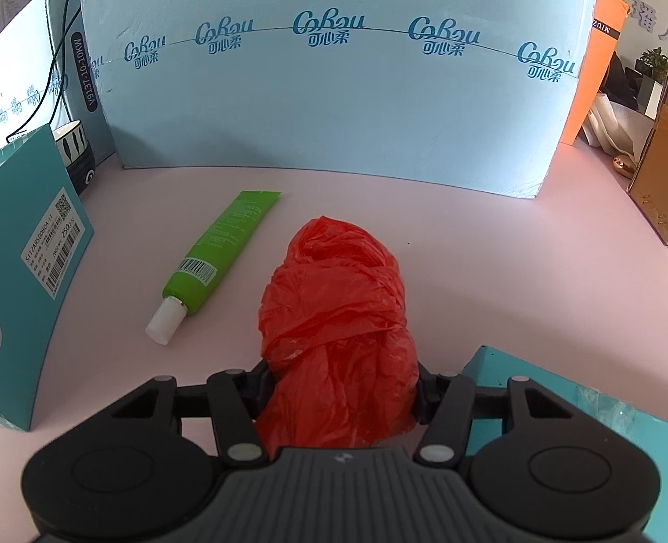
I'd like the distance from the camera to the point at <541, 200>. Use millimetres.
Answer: roughly 281 millimetres
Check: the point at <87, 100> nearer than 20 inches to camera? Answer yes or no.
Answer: yes
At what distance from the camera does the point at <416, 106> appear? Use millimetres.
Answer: roughly 233 millimetres
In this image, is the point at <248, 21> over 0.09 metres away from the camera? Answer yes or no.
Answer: yes
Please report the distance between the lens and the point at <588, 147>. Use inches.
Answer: roughly 16.3 inches
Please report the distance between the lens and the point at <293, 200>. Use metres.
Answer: roughly 0.264 metres
